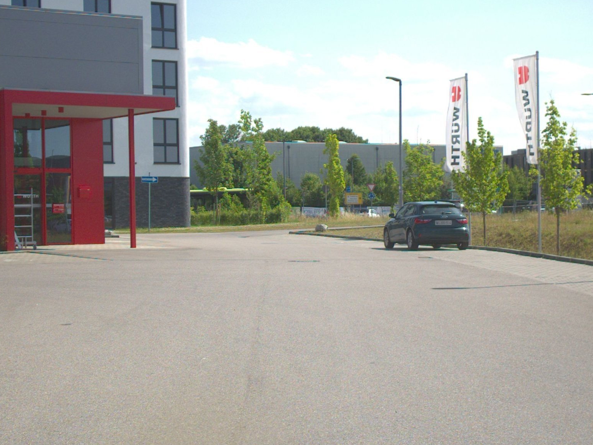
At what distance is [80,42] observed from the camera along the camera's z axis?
37.4 metres

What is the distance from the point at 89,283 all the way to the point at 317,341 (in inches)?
407

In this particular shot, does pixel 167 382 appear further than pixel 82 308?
No

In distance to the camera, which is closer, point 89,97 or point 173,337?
point 173,337

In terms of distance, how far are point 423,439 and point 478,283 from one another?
1464 centimetres

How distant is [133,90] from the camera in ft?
126

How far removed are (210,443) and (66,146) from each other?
34.4 metres

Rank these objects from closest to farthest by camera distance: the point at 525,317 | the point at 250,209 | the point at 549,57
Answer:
the point at 525,317 → the point at 549,57 → the point at 250,209

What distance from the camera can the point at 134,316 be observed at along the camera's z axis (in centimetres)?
1669

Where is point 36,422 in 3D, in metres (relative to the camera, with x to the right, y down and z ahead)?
(-1.75, 1.34, 8.86)

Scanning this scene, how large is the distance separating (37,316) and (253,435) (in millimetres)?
8948

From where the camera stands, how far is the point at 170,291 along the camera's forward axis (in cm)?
2122

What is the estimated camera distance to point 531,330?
48.1 feet

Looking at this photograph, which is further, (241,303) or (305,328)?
(241,303)

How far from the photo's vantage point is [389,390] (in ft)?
33.8

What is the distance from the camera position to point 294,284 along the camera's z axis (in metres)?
22.4

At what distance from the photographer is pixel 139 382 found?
10.7 m

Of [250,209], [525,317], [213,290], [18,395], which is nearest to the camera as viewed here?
[18,395]

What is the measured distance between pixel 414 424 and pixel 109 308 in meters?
9.73

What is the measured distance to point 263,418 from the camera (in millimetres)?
9021

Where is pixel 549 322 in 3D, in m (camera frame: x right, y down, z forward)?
(2.99, 1.17, 15.59)

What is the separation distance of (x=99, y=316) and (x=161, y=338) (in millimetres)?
2859

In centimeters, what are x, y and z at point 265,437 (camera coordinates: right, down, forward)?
(-19, 135, 834)
